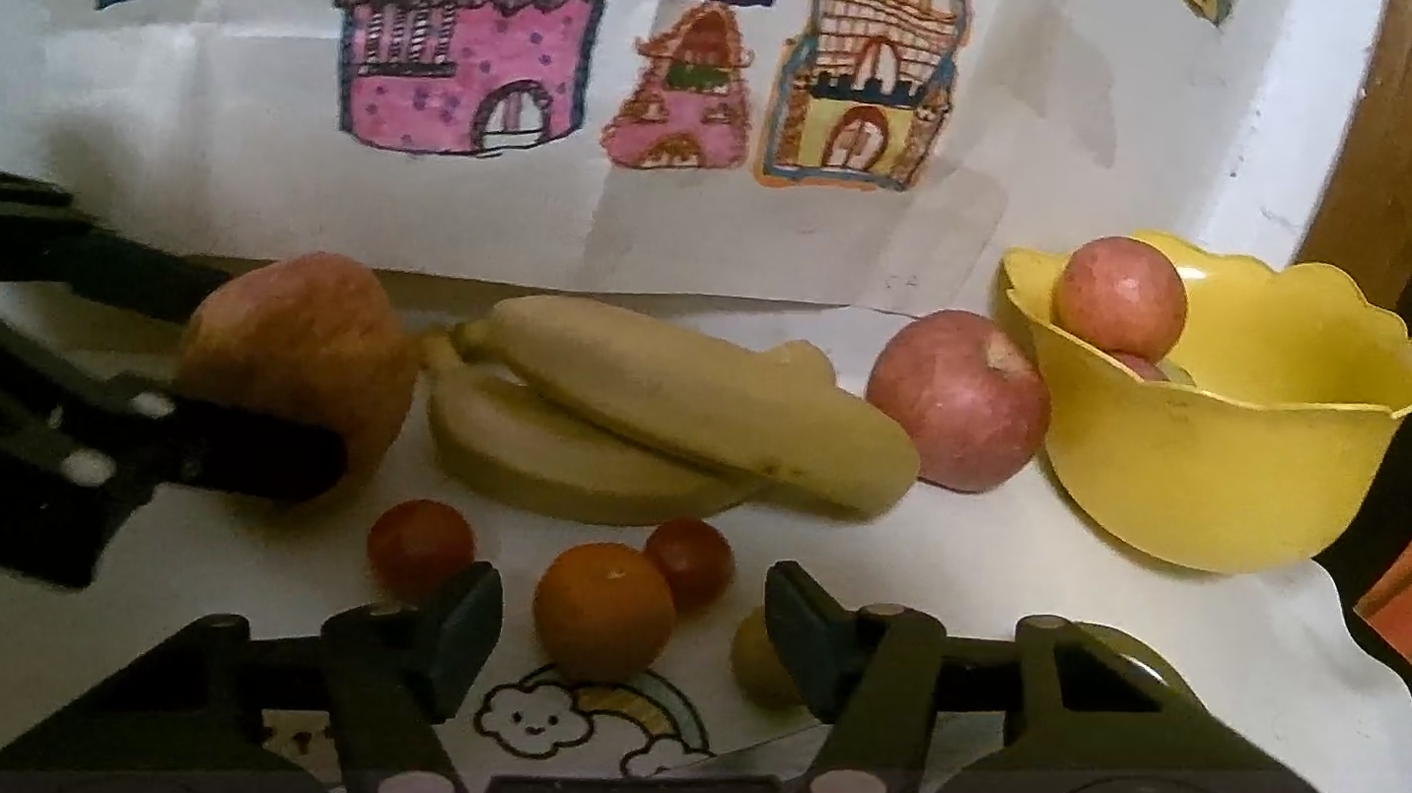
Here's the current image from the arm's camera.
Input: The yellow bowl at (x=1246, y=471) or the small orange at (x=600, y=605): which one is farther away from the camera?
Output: the yellow bowl
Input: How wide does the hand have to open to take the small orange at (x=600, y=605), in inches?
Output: ~1.3in
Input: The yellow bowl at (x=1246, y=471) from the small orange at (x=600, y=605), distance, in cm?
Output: ~22.0cm
